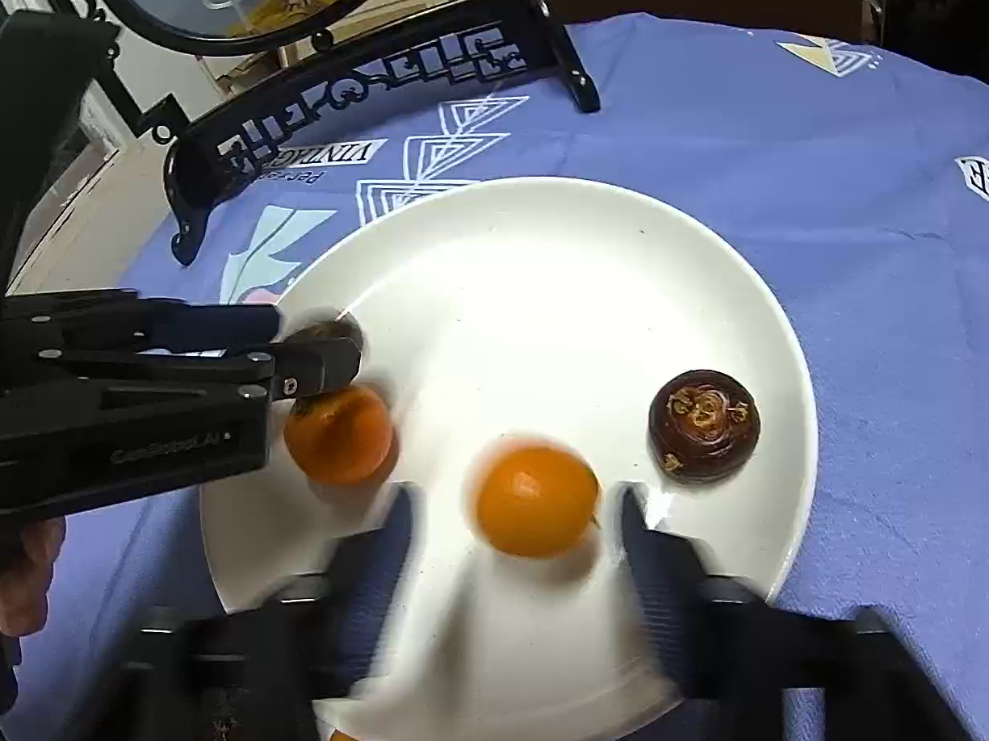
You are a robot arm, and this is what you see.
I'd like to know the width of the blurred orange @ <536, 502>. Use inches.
1.3in
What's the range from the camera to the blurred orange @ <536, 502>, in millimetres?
133mm
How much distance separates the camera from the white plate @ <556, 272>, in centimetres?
23.8cm
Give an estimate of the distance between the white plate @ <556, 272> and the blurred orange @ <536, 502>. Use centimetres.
13.5cm
